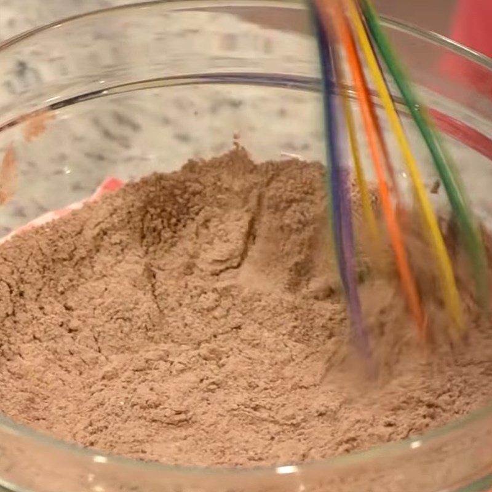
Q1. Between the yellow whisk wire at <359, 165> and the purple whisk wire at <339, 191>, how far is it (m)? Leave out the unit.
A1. 0.011

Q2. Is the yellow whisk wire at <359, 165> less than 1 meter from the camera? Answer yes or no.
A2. Yes.

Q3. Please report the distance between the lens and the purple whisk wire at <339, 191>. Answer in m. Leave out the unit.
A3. 0.469

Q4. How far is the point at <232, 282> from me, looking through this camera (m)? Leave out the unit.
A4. 0.511

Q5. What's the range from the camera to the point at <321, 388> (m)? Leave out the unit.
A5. 0.471

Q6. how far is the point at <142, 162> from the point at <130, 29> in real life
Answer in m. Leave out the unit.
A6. 0.058

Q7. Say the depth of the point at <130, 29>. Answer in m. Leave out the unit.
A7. 0.560

